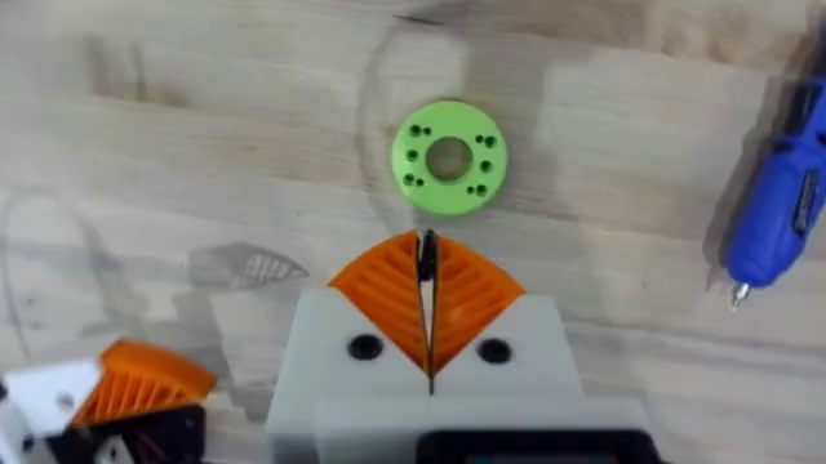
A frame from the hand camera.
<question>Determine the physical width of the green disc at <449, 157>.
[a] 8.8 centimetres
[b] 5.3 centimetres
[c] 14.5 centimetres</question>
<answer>[a]</answer>
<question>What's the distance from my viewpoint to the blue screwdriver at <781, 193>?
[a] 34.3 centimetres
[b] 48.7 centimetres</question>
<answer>[a]</answer>
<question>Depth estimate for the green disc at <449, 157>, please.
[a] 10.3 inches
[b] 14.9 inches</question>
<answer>[b]</answer>
